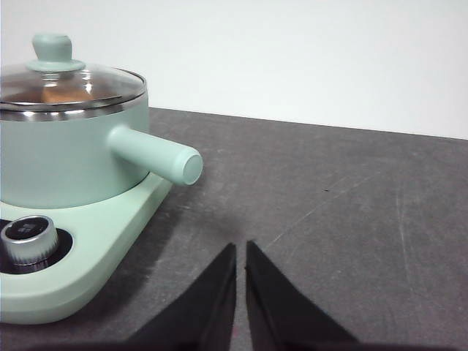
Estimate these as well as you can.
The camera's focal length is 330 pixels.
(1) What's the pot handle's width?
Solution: 1.1 inches
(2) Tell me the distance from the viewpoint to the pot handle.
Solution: 9.8 inches
